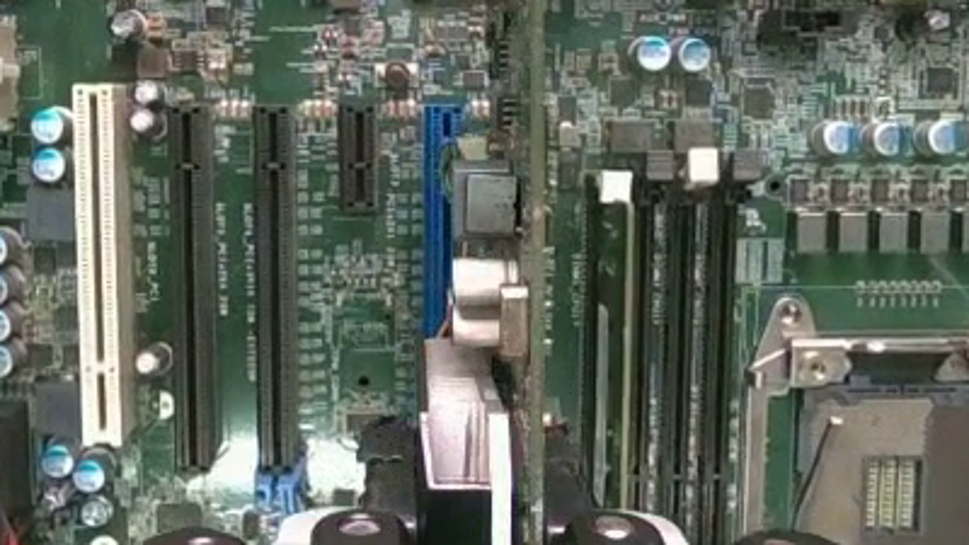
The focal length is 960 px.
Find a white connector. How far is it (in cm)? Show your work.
Position in the image: (100, 105)
Edge pixels: (98, 85), (110, 443)
Span in the image = √((110 - 98)² + (443 - 85)²) = 358 px
True span ≈ 8.4 cm
Depth = focal length · true span / span in the image = 960 · 8.4 / 358 = 22.5 cm
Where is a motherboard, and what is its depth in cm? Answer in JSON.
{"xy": [815, 163], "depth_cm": 23.7}
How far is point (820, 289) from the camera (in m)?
0.239
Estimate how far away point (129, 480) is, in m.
0.238
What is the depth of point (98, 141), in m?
0.219
